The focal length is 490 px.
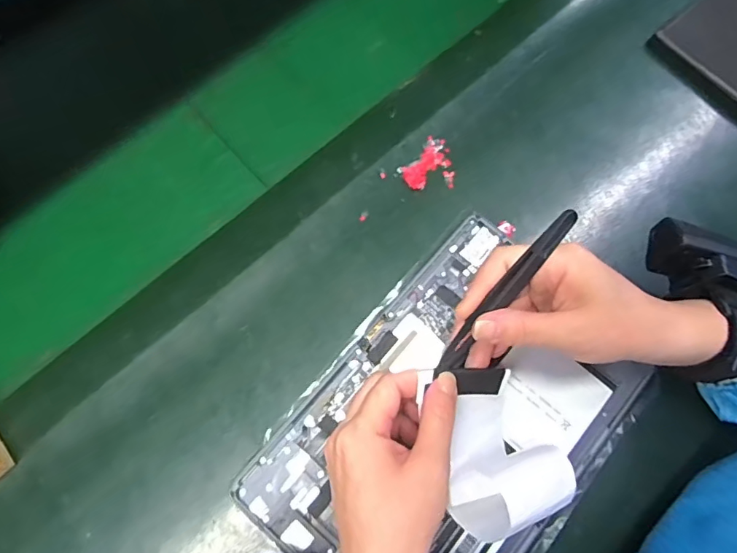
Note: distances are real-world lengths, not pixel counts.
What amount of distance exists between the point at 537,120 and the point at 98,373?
1.326ft

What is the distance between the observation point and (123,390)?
370mm

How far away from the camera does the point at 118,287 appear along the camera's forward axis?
39.6 cm

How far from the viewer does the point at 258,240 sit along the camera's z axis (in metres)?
0.397

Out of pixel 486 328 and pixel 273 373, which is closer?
pixel 486 328

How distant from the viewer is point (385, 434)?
257 millimetres

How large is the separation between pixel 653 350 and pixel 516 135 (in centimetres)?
22.4

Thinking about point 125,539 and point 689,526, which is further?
point 125,539

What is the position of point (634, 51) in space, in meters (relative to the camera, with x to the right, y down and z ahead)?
(0.243, -0.206, 0.435)

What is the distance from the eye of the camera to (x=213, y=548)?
1.114 feet

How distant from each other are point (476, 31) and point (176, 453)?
1.386 ft

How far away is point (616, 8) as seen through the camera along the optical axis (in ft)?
1.421

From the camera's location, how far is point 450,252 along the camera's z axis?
1.174ft

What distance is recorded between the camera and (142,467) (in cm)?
35.5

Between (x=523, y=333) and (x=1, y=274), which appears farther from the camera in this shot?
(x=1, y=274)

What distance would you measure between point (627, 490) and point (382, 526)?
200mm

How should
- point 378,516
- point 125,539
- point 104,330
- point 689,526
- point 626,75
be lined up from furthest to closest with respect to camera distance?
1. point 626,75
2. point 104,330
3. point 125,539
4. point 689,526
5. point 378,516

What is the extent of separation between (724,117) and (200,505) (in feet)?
1.690

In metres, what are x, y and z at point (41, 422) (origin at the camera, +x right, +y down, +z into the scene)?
(-0.236, 0.105, 0.371)

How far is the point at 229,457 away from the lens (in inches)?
13.97

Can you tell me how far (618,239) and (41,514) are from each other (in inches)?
18.41

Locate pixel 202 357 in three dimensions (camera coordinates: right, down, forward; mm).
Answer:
(-122, 59, 372)

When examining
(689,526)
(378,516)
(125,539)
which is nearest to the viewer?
(378,516)
